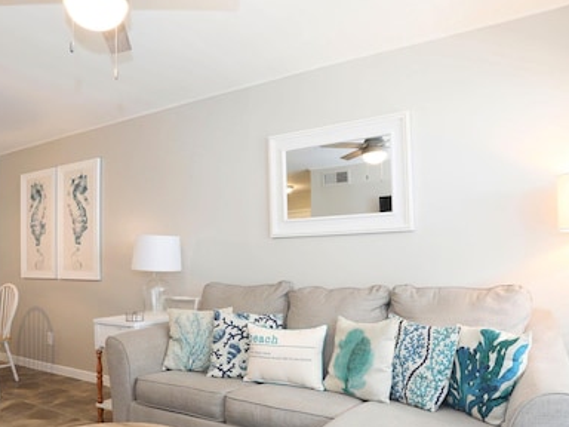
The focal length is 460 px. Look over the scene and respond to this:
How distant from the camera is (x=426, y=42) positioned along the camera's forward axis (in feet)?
9.38

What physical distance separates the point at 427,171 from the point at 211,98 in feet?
5.74

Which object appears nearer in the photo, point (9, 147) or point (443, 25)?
point (443, 25)

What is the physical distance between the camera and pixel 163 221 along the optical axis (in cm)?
378

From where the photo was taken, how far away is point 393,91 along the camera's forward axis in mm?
2925

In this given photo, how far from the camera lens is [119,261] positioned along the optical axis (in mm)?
4014

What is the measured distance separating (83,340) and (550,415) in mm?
3856

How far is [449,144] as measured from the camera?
2.74m

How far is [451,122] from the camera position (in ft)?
9.01

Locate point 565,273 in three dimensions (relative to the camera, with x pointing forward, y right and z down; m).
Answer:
(2.42, 1.40, 0.31)

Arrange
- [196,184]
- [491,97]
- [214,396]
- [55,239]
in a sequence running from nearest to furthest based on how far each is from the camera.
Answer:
[214,396], [491,97], [196,184], [55,239]

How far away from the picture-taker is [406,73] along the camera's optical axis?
2.90 meters

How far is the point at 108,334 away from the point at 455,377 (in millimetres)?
2195

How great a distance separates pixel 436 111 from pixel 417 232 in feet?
2.29

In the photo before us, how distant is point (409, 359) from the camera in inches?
83.2

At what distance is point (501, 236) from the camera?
2565 mm

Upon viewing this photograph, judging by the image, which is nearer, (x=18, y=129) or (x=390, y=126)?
(x=390, y=126)

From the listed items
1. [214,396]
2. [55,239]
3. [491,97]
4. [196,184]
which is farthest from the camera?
[55,239]

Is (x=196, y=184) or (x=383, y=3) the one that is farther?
(x=196, y=184)

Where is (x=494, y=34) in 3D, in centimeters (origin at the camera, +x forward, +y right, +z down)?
(269, 112, -95)

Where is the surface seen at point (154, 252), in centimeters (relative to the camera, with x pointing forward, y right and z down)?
(331, -97, 29)

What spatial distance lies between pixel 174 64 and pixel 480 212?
2.10 m

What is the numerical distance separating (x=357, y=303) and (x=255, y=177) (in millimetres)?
1267
